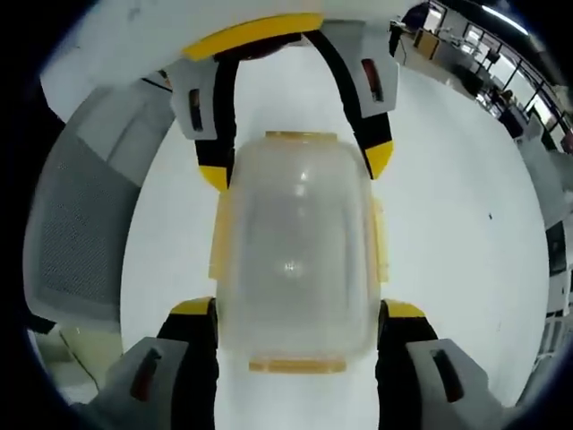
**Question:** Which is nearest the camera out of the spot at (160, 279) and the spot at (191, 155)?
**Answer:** the spot at (160, 279)

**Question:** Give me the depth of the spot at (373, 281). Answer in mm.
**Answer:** around 144 millimetres

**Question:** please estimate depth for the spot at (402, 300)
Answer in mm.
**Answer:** around 168 millimetres

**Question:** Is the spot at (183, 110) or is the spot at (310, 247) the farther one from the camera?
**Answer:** the spot at (310, 247)

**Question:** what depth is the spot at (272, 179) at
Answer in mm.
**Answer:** around 175 millimetres

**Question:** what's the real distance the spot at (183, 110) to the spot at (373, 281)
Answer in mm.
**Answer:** around 180 millimetres

